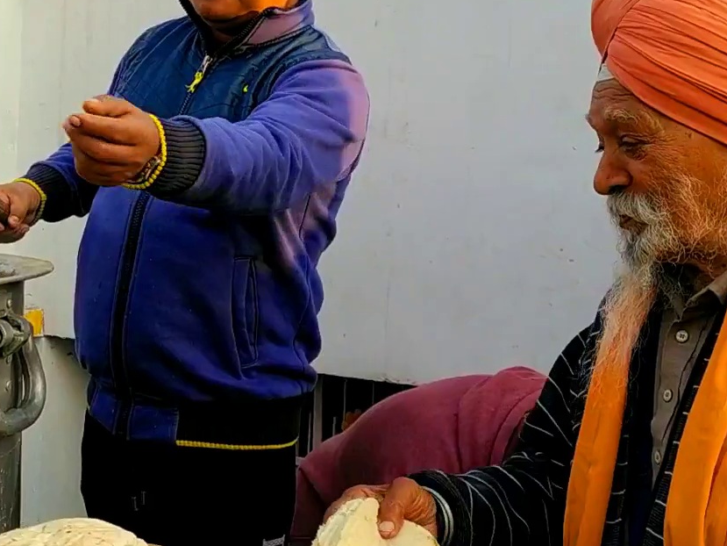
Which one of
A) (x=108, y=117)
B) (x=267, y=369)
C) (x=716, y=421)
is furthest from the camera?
(x=267, y=369)

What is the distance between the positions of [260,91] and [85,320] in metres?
0.53

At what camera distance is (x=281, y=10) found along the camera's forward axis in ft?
7.55

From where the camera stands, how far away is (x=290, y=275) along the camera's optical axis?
224cm

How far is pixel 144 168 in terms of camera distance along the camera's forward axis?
1813 millimetres

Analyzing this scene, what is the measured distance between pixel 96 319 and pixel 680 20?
3.92ft

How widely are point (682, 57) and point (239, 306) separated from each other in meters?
0.95

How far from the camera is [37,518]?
4724 millimetres

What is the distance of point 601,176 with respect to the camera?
1.63 metres

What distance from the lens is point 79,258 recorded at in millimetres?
2361

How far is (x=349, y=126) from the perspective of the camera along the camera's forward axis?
2.17m

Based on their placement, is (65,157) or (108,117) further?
(65,157)

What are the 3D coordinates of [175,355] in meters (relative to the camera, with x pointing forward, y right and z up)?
(2.18, -0.32, -0.14)

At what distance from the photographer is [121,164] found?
1.79 metres

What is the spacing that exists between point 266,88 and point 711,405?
41.3 inches

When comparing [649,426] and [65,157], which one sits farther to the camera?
[65,157]

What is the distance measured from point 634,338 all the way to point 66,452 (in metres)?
3.30

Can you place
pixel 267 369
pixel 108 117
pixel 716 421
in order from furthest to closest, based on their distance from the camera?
pixel 267 369
pixel 108 117
pixel 716 421

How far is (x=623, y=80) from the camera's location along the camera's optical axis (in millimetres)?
1584

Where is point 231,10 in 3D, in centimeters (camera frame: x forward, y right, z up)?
(227, -24, 47)

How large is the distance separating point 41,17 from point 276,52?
8.84 feet

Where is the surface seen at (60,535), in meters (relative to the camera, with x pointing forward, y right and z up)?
(1.29, -0.31, -0.26)

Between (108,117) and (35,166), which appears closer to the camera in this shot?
(108,117)
